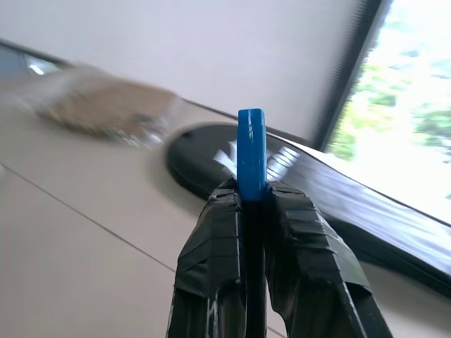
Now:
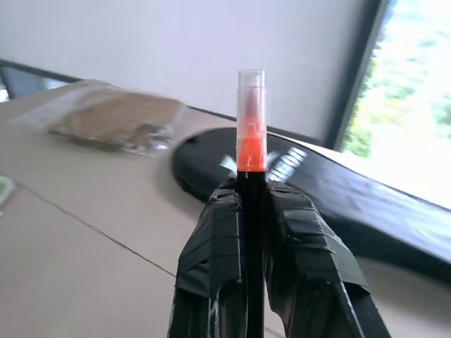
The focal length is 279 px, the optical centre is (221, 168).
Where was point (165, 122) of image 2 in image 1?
[160, 114]
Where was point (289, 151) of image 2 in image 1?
[281, 150]
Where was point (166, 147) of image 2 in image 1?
[160, 139]
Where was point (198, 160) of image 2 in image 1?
[194, 155]
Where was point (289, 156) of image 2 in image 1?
[281, 156]
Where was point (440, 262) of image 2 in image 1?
[417, 263]
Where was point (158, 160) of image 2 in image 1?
[153, 152]
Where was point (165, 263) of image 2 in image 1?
[161, 254]
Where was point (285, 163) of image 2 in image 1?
[277, 162]
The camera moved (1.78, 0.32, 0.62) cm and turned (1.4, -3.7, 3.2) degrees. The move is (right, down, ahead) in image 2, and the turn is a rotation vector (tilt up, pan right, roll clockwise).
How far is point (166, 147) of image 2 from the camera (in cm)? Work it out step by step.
Same point in image 1: (160, 139)
Lens distortion: small
With the camera's turn undone = (160, 139) rotated by (-1.4, 3.7, -3.2) degrees = (177, 149)
Shift in x = 177 − 166 = 11 px
Pixels from centre = 177 − 221 = -44 px
Depth = (focal length × move right − pixels from centre × move ahead) / shift = (279 × 1.78 − (-44) × 0.62) / 11 = (496.62 − (-27.28)) / 11 = 523.9 / 11 = 47.6 cm
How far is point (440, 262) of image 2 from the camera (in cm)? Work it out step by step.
Same point in image 1: (417, 263)
Lens distortion: small
With the camera's turn undone = (417, 263) rotated by (-1.4, 3.7, -3.2) degrees = (453, 263)
Shift in x = 453 − 440 = 13 px
Pixels from centre = 453 − 221 = 232 px
Depth = (focal length × move right − pixels from centre × move ahead) / shift = (279 × 1.78 − 232 × 0.62) / 13 = (496.62 − 143.84) / 13 = 352.78 / 13 = 27.1 cm
